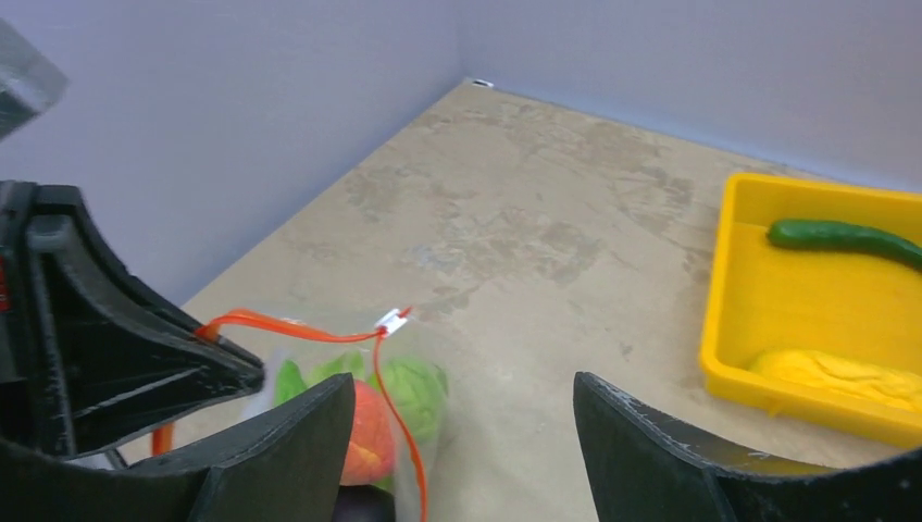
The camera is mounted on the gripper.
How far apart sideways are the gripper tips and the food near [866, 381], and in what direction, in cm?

30.2 right

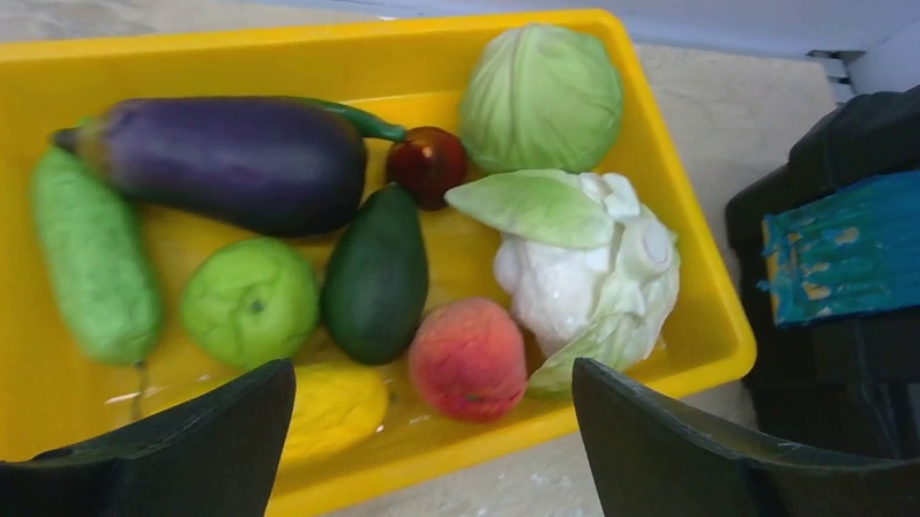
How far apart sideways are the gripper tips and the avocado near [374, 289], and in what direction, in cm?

2.9 left

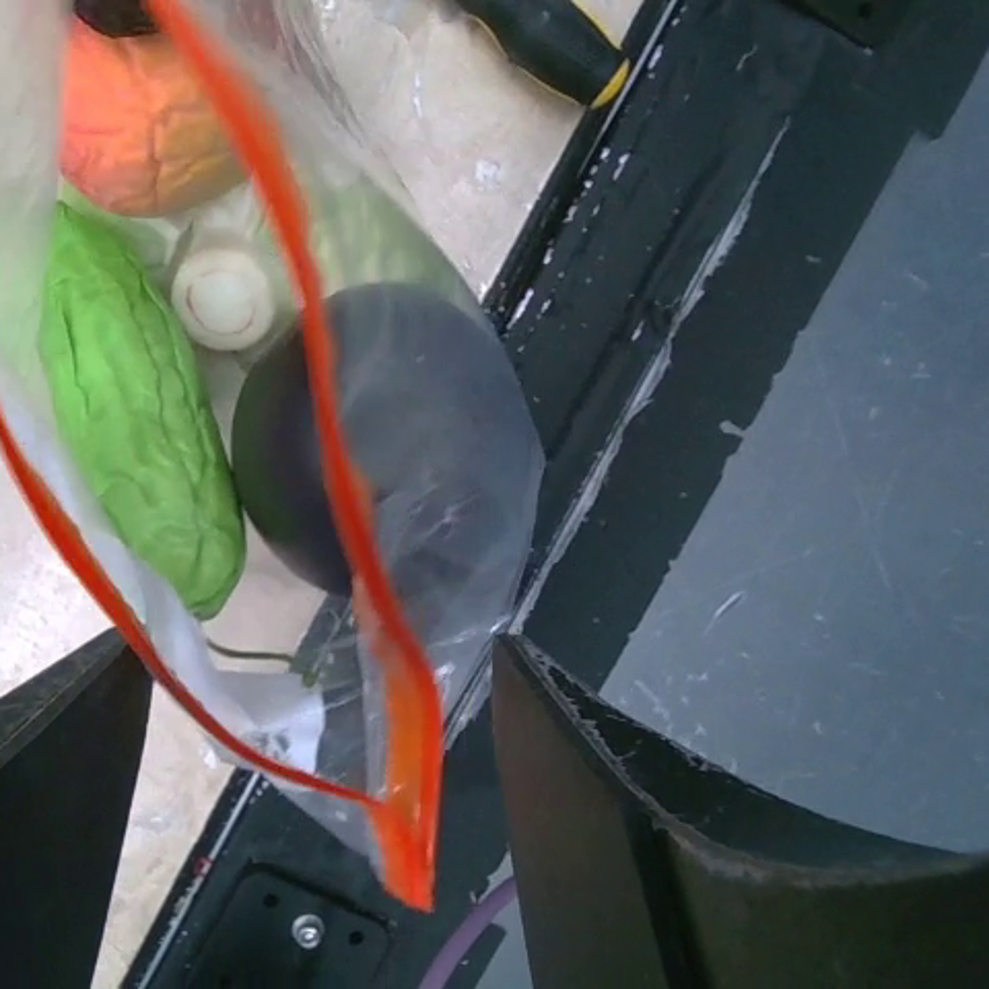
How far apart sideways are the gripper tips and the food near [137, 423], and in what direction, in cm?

5.0 left

